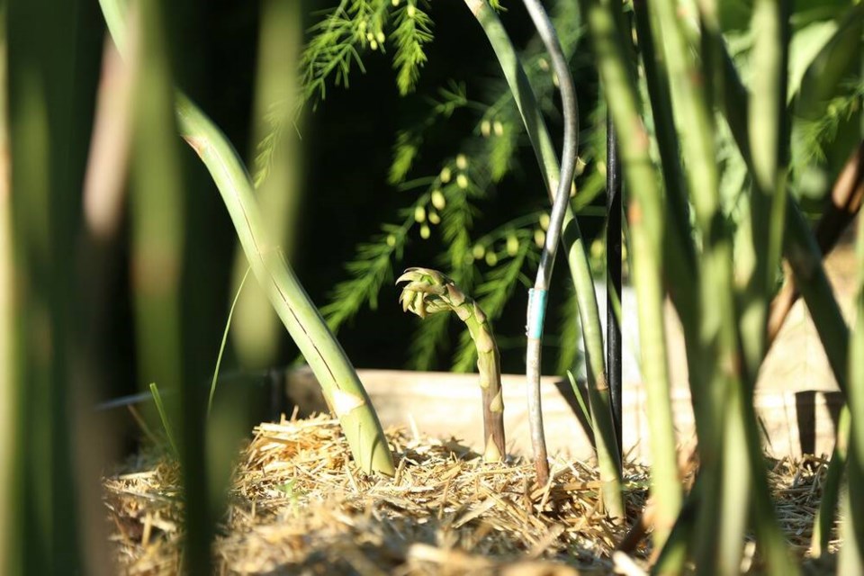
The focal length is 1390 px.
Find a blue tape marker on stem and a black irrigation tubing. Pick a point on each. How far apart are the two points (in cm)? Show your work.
Blue tape marker on stem: at (536, 312), depth ≈ 91.6 cm
Black irrigation tubing: at (614, 273), depth ≈ 94.1 cm
Difference across the image ≈ 6.0 cm
Depth difference = 94.1 - 91.6 = 2.5 cm
Total distance = √(difference across the image² + depth difference²) = √(6.0² + 2.5²) = 6.5 cm
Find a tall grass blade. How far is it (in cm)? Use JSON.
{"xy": [223, 342], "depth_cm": 82.0}
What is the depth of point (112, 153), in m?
0.59
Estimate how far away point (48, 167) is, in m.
0.60
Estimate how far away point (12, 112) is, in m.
0.59
